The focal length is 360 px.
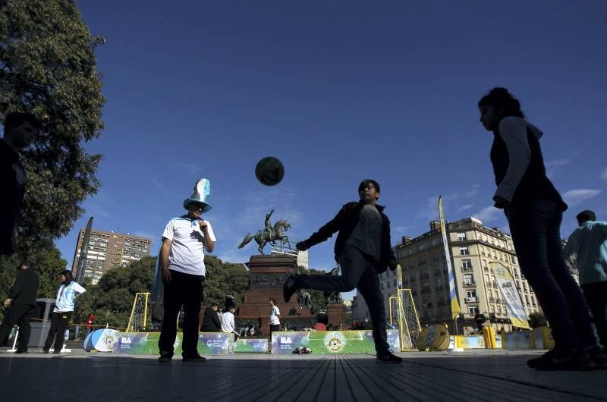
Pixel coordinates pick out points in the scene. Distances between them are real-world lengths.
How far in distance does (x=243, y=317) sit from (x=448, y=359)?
1695 cm

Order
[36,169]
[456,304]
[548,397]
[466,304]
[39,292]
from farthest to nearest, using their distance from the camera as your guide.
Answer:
[466,304] > [39,292] > [456,304] > [36,169] > [548,397]

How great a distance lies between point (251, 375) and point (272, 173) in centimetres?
692

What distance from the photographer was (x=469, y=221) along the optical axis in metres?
73.4

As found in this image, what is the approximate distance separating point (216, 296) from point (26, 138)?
52.2 meters

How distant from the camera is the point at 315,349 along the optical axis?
35.6 feet

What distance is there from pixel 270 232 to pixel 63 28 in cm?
1682

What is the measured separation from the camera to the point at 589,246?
4289 mm

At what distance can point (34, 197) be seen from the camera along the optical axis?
10.2 metres

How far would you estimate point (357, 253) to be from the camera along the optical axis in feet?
12.6

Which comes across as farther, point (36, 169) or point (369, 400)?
point (36, 169)

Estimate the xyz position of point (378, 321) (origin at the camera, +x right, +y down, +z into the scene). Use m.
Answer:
(0.80, 1.29, 3.84)

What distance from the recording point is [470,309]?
209 ft

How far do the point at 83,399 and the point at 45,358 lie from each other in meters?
4.05

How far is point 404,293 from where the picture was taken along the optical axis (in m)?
12.6

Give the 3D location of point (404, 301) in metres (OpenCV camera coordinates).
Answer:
(3.50, 3.50, 12.53)

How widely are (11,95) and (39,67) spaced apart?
3.78ft

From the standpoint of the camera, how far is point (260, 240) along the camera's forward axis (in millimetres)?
25172

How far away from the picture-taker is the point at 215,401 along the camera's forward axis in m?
1.18

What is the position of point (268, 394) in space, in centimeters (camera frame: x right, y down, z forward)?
(-14, 75, 140)

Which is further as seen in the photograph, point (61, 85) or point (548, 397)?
point (61, 85)

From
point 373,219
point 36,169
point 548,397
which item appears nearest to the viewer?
point 548,397

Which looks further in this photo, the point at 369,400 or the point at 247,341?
the point at 247,341
